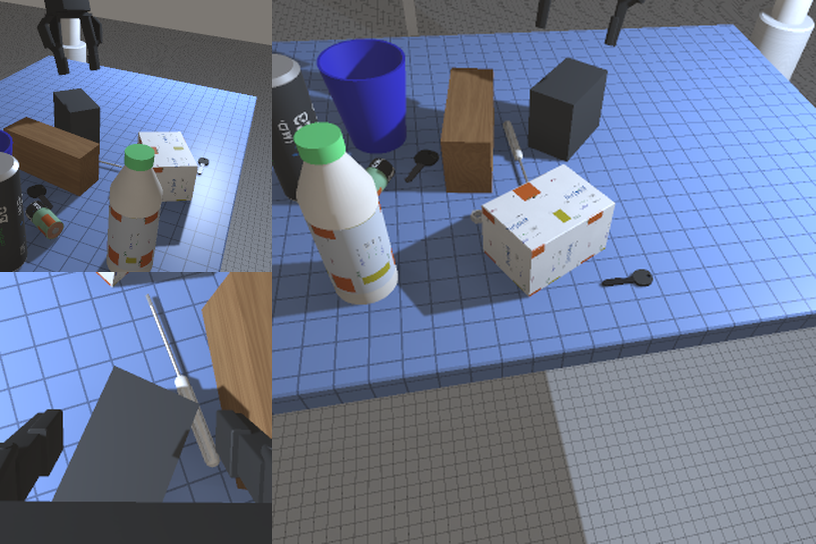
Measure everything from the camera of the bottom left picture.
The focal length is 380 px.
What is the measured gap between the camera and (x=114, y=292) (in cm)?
29.8

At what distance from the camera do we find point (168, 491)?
0.28 metres

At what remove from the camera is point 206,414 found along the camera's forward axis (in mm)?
294

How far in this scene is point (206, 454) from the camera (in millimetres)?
281

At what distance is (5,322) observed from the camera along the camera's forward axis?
0.28 meters

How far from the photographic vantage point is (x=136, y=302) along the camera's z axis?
0.30 metres

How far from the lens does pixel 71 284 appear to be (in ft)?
0.97
